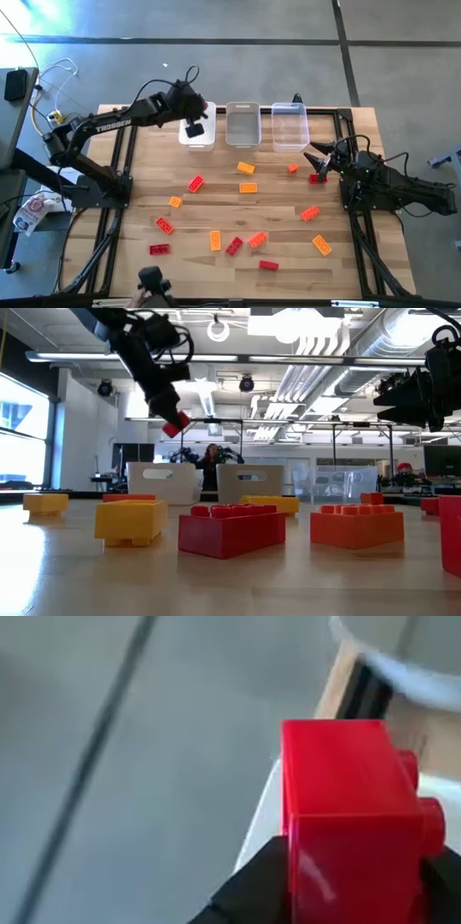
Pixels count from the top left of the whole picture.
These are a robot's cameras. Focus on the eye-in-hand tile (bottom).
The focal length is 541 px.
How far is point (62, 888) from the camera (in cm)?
141.6
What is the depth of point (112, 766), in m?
1.462
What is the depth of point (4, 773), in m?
1.684
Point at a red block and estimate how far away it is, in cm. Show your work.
Pixel: (348, 866)
Opposite edges: (289, 893), (422, 890)
Span in the image = √((422 − 289)² + (893 − 890)²) = 133 px
Physical span ≈ 2.1 cm
Depth = focal length × physical span ÷ span in the image = 541 × 2.1 ÷ 133 = 8.5 cm
